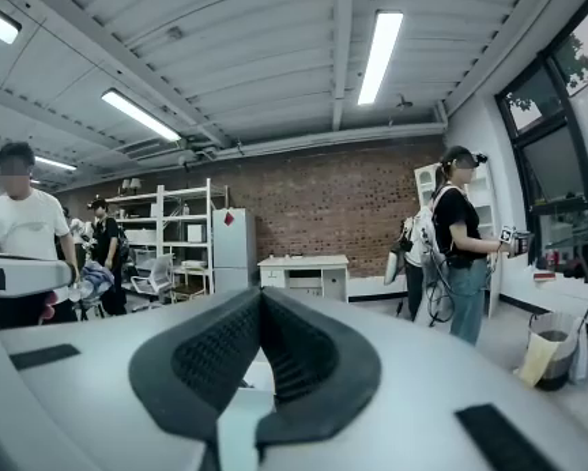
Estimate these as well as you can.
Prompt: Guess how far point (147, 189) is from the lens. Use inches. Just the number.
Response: 149.0

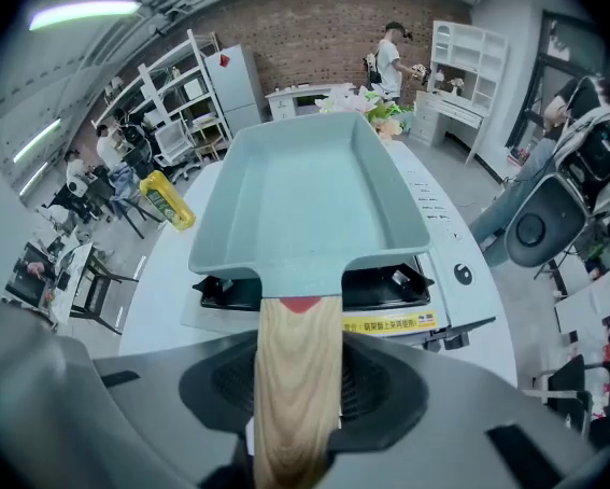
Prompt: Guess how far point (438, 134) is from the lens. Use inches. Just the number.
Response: 71.7

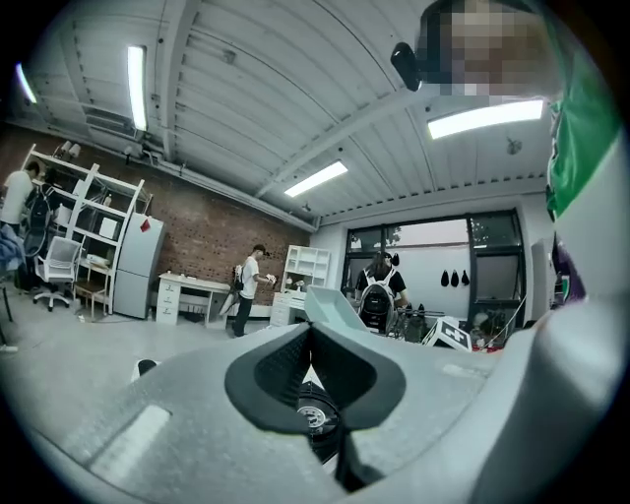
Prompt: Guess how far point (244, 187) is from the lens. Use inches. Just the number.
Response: 122.6

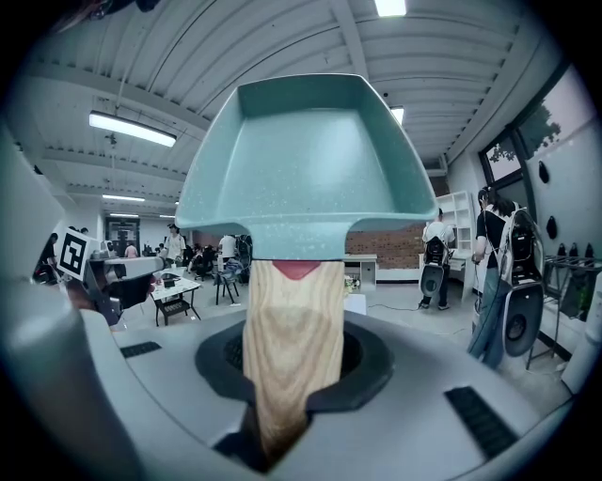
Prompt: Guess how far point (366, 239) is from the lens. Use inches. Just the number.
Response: 134.8

